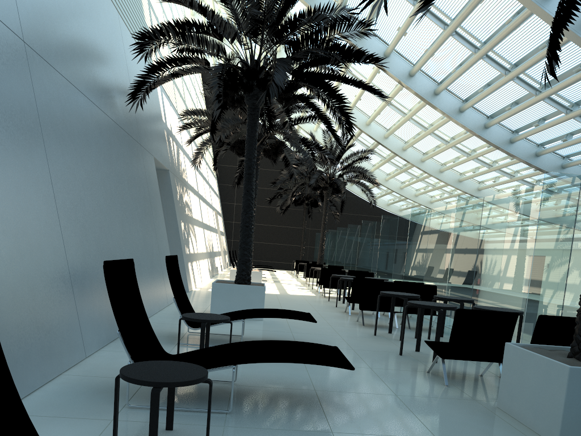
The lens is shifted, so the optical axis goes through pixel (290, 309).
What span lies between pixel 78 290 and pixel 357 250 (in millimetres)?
16218

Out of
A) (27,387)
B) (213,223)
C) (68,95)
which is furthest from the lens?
(213,223)

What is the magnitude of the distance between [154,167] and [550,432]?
31.9ft

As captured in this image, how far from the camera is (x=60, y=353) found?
15.7 ft

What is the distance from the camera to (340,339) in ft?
26.3

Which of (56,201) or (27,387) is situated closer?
(27,387)

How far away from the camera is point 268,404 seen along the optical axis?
14.2 ft

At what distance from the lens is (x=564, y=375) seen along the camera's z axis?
384cm

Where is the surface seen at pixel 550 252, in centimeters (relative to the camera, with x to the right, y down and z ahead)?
(346, -77, 658)

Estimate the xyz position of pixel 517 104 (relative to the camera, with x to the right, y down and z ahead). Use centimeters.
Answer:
(645, -584, 1407)

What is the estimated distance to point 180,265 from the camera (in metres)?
13.4

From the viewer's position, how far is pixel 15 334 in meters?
3.97

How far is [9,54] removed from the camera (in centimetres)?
461

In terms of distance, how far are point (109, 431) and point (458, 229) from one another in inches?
305

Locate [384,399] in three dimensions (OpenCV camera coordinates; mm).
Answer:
(904, 865, 4764)

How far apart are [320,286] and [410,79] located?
763 cm

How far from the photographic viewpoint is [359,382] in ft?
17.5

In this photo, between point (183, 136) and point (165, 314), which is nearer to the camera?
point (165, 314)

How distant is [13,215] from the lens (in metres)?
4.23

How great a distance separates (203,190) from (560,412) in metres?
20.2

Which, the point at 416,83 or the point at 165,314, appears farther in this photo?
the point at 416,83

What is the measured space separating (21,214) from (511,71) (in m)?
12.3

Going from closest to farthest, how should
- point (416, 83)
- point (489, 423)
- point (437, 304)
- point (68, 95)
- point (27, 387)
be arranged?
1. point (27, 387)
2. point (489, 423)
3. point (68, 95)
4. point (437, 304)
5. point (416, 83)
